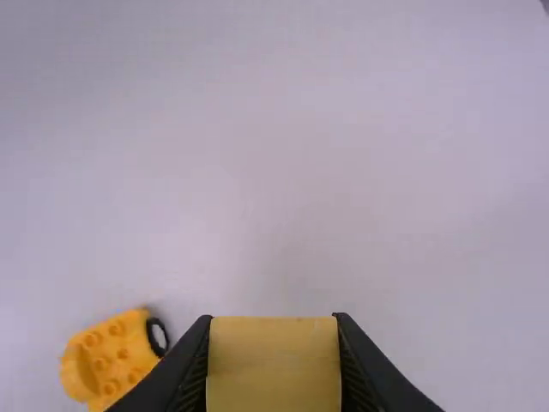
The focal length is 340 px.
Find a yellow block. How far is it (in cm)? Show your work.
Pixel: (269, 364)
Edges: (208, 364), (339, 364)
Apparent span = 339 - 208 = 131 px
True span ≈ 3.2 cm
Distance = focal length × true span / apparent span = 340 × 3.2 / 131 = 8.3 cm
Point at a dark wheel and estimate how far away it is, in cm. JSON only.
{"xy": [159, 341], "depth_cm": 23.0}
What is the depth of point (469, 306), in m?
0.244
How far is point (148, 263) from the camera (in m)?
0.240
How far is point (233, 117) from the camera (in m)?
0.255
